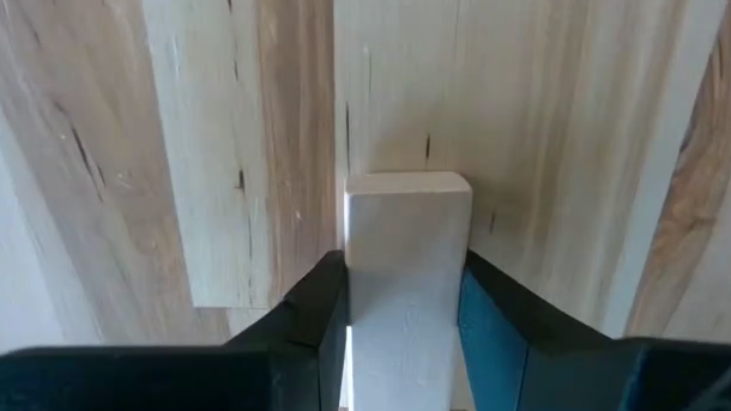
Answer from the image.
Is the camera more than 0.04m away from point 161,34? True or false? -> True.
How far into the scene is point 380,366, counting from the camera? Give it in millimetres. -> That's 104mm.
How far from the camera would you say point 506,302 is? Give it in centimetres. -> 7.6cm.
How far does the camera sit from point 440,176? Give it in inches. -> Maybe 3.7in.
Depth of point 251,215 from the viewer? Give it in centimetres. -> I'd say 10.6cm.
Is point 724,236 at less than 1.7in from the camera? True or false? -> False.
